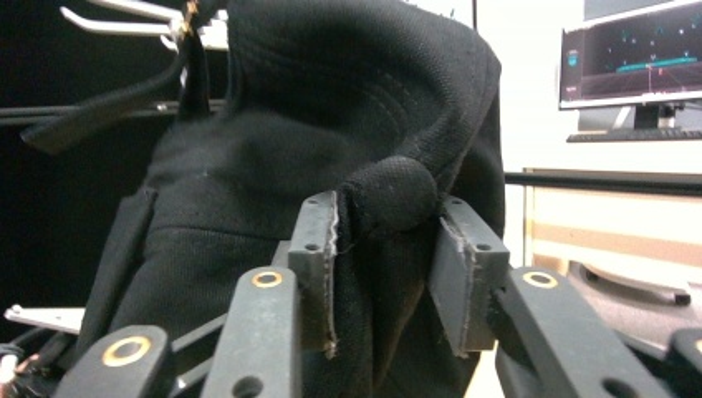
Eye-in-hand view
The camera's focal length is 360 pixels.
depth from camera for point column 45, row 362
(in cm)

30.4 cm

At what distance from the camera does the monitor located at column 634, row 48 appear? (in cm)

138.0 cm

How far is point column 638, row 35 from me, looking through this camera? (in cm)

136.2 cm

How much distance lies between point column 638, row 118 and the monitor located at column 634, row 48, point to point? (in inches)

11.3 in

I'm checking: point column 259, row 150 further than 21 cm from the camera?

no

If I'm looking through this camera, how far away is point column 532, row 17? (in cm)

160.6 cm

